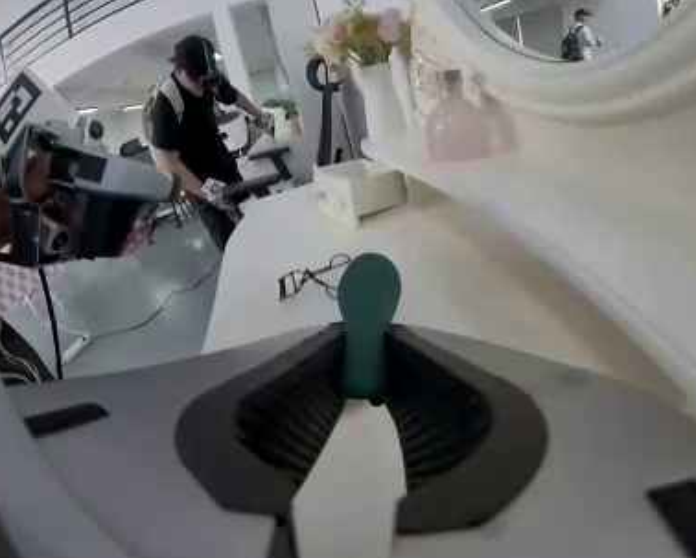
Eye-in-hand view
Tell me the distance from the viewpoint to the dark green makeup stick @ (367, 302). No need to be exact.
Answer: ~12 cm
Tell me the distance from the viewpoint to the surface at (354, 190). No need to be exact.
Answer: ~38 cm
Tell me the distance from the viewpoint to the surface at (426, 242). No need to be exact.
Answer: ~34 cm
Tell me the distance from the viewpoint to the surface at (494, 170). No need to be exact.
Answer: ~25 cm
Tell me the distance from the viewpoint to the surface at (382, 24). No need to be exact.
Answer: ~36 cm
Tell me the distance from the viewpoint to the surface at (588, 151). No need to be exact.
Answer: ~18 cm
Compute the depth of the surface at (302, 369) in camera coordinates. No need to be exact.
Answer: ~9 cm
